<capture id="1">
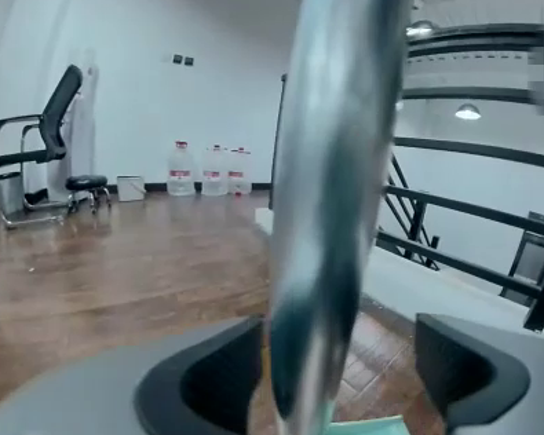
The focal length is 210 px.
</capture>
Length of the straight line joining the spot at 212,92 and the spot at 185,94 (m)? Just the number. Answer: 0.27
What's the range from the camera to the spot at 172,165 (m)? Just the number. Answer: 1.86
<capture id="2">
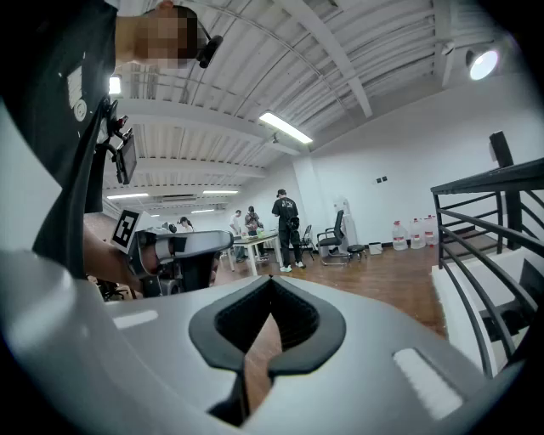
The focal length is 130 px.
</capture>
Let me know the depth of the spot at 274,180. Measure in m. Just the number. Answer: 3.71
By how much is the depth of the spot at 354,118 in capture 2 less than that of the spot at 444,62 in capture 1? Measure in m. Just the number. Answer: 0.38
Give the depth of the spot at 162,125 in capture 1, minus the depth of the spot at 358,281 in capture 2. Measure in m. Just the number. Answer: 0.64
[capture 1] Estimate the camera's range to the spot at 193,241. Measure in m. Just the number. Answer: 1.01
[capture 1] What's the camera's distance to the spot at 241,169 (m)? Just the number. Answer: 2.19
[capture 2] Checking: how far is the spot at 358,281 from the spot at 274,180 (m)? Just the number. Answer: 3.22
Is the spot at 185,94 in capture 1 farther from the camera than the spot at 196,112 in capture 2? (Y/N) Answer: Y
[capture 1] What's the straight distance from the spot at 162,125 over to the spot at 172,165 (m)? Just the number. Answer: 0.41
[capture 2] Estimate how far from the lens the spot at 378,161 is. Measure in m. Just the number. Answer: 1.87
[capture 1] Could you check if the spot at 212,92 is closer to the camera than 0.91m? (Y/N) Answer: N
